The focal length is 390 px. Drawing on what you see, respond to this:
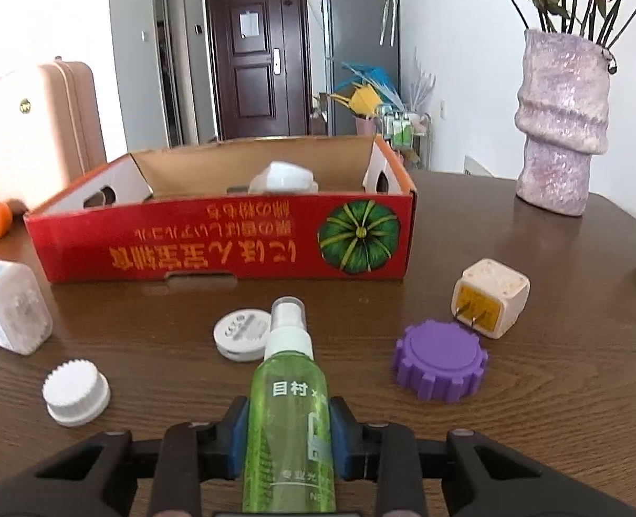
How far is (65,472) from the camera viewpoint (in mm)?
61

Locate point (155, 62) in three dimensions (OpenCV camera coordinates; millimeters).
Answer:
(-1373, -1786, 2931)

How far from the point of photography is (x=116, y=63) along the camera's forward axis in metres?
2.285

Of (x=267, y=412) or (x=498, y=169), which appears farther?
(x=498, y=169)

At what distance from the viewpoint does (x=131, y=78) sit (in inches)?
99.80

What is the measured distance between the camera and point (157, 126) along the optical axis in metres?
3.117

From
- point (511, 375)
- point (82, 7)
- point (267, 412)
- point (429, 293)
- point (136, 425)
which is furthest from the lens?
point (82, 7)

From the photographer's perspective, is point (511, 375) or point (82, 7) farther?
point (82, 7)

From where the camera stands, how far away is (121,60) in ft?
7.710

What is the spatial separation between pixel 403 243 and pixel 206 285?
6.06 inches

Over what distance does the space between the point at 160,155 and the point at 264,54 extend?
4392 mm

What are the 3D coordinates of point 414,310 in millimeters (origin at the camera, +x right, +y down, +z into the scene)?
(68, 35, 266)

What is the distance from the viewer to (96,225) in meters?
0.276

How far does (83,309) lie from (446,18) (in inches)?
73.22

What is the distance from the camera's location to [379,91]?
93.96 inches

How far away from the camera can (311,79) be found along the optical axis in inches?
170.77

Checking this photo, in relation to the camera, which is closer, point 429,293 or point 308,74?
point 429,293

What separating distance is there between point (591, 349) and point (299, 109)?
470.0 cm

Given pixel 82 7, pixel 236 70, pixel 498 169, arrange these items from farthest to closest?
pixel 236 70
pixel 82 7
pixel 498 169

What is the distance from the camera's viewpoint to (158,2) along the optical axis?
2941 millimetres

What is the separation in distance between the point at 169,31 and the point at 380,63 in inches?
86.69

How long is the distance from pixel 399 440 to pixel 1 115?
2.103 ft

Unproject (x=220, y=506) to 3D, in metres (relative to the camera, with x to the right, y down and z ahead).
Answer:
(-0.040, 0.103, 0.137)
